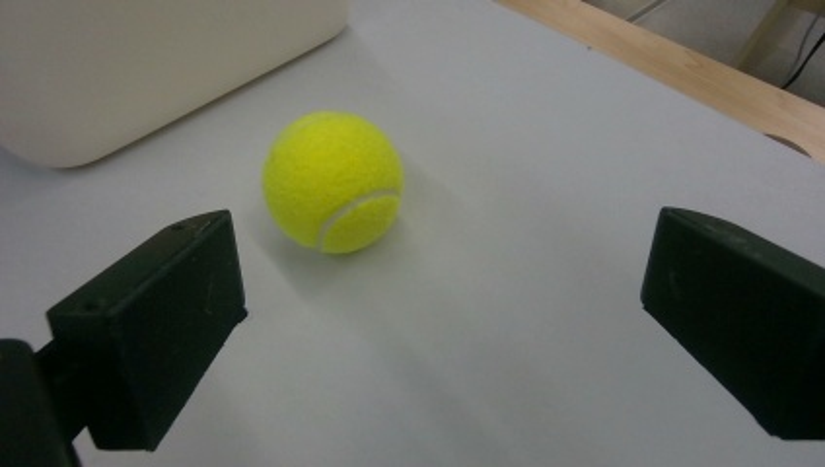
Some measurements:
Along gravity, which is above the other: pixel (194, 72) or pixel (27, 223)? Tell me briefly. It's pixel (194, 72).
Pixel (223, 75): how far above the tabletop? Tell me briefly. It's 2.1 centimeters up.
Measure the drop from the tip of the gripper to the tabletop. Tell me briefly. The tips are 9.4 centimeters up.
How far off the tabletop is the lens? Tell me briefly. The camera is at 19.0 centimeters.
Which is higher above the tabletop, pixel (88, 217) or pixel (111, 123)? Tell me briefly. It's pixel (111, 123).
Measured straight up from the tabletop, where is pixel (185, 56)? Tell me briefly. Its height is 4.4 centimeters.
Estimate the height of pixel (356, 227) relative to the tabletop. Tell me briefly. Its height is 3.7 centimeters.
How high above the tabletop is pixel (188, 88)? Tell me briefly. Its height is 2.4 centimeters.
